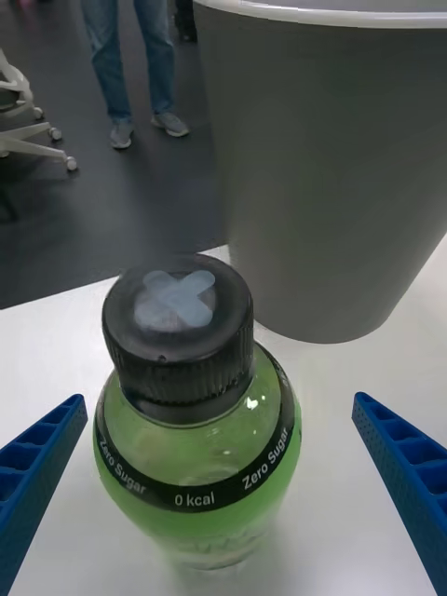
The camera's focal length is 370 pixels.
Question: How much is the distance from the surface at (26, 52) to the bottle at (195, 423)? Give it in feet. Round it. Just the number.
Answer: 14

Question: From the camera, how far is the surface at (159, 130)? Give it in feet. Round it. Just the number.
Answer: 7

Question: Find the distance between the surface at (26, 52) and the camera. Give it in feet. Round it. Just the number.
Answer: 11

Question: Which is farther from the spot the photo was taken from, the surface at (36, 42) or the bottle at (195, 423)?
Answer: surface at (36, 42)

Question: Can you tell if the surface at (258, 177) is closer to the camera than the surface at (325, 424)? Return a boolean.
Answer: True

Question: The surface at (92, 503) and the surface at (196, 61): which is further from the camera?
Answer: surface at (196, 61)

